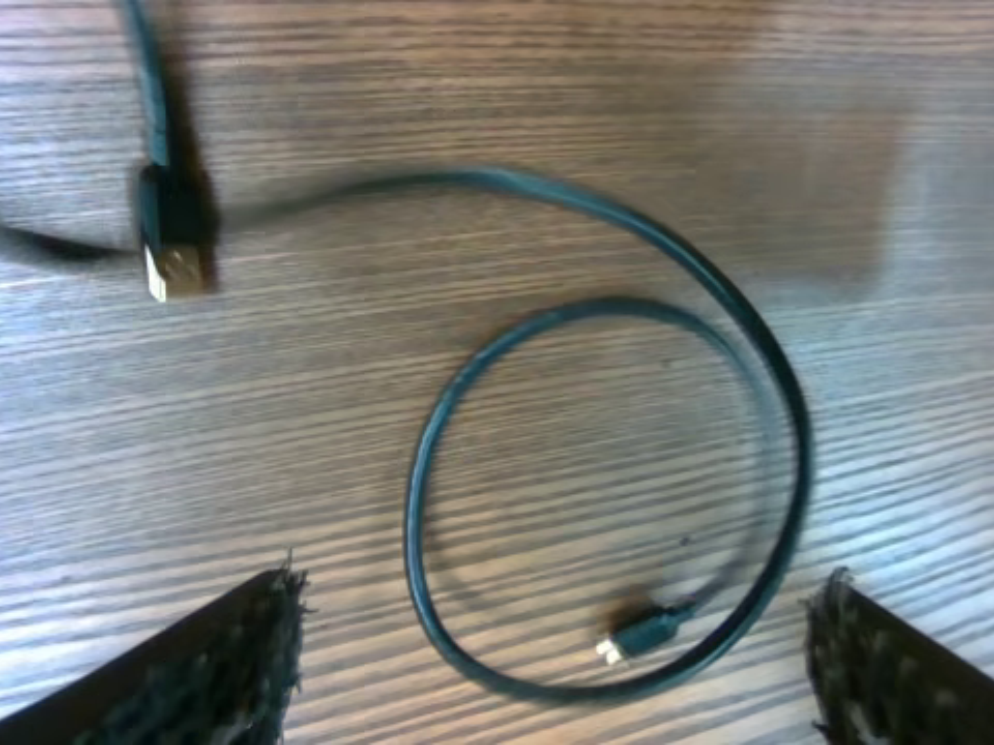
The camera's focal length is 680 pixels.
end effector lateral offset to the small plug seen at (642, 630) - right 2.8 cm
the small plug seen at (642, 630) vert. offset from the tool axis, wrist cam - down 11.5 cm
end effector approach distance the small plug seen at (642, 630) - 10.4 cm
